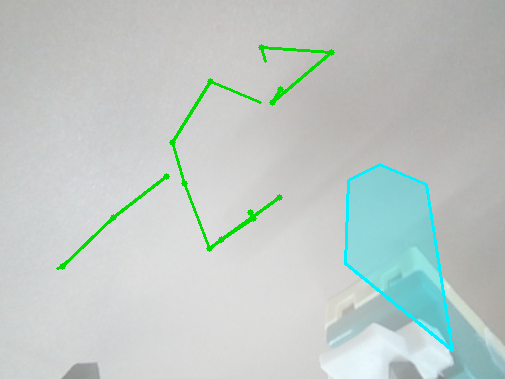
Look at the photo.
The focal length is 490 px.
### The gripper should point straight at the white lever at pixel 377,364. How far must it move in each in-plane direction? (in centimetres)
4.1 right, 0.9 up

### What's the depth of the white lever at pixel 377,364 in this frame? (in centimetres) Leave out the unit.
14.8

